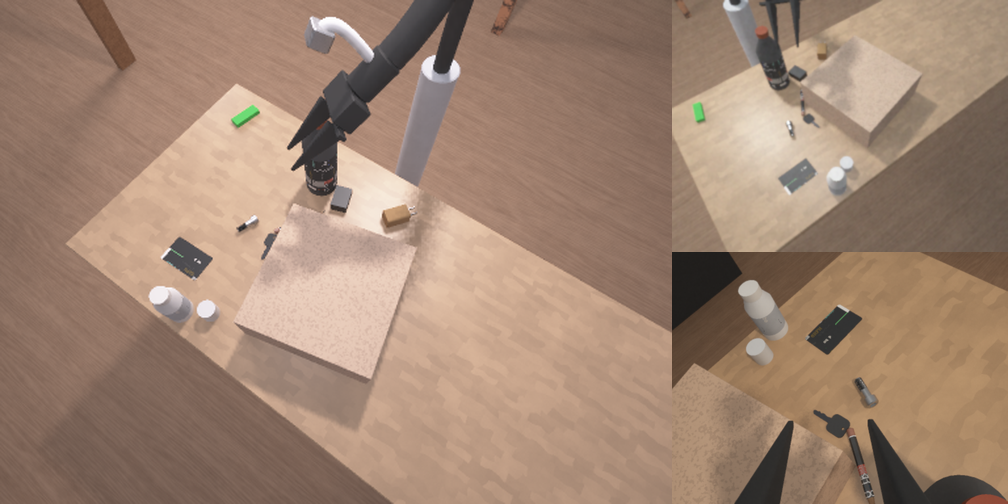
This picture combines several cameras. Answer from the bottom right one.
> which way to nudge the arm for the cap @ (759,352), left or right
For the cap @ (759,352), it's left.
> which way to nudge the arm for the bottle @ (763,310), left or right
For the bottle @ (763,310), it's left.
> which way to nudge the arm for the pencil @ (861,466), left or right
For the pencil @ (861,466), it's right.
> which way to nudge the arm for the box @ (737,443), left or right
For the box @ (737,443), it's left.
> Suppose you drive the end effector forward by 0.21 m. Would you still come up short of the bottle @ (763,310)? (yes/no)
Yes.
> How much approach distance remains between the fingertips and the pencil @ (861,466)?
I'd say 0.132 m.
